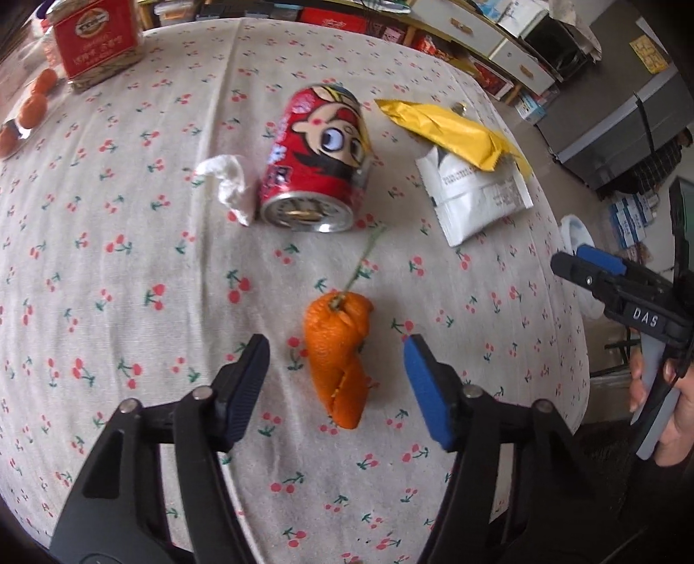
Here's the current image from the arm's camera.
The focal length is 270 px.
**what is distance of the spot at pixel (457, 281) to the camera**
17.9 centimeters

**For this image, is the camera closer to the spot at pixel (416, 267) or not, when compared with the spot at pixel (235, 158)? Yes or no?**
no

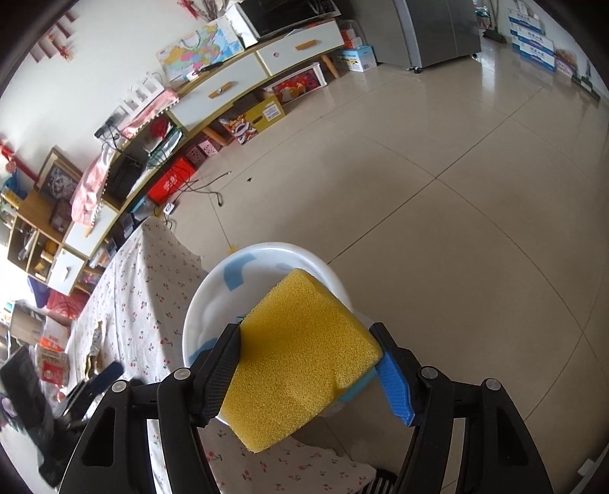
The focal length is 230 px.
**what is distance of the spot at pixel (165, 296) to the camera**
31.1 centimeters

**For this image, is the camera closer to the spot at pixel (232, 158) or not, when compared with the spot at pixel (192, 450)? Yes or no?**
no

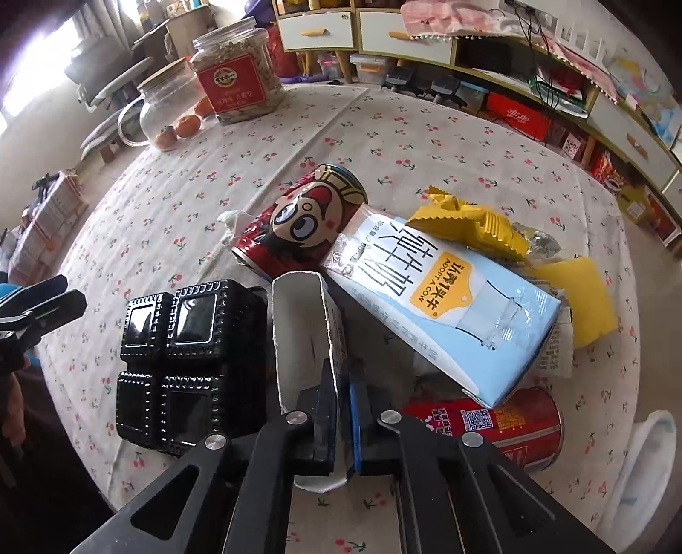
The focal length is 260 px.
**what is distance of the spot at pixel (254, 229) to the camera**
15.4 centimeters

**For this image, is the camera closer to the spot at pixel (278, 231) or not, when compared with the spot at pixel (223, 155)? Yes or no?**
yes

